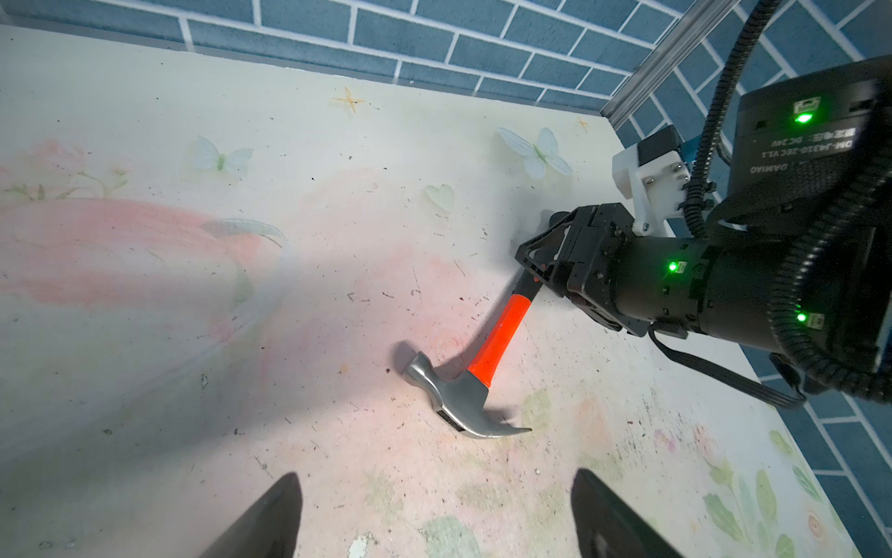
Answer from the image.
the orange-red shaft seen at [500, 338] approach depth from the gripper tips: 6 inches
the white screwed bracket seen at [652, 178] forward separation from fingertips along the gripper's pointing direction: 7 inches
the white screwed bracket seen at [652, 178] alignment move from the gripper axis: 6 inches right, 2 inches up
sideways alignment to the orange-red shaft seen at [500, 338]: 2 inches right
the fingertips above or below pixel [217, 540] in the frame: above
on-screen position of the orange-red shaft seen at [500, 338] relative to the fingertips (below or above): above
